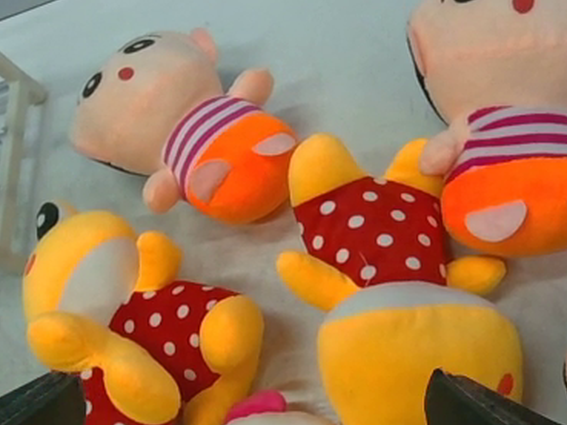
Q: Euclidean distance, fingertips → the red dotted dress near [375, 227]?
A: Roughly 20.1 centimetres.
Q: how far left or right do the fingers have to go to be in line with the yellow toy near [409, 315]
A: Right: 7.4 centimetres.
Q: How far must the jaws travel forward to reach the level of the yellow toy near [409, 315]?
A: Roughly 9.4 centimetres.
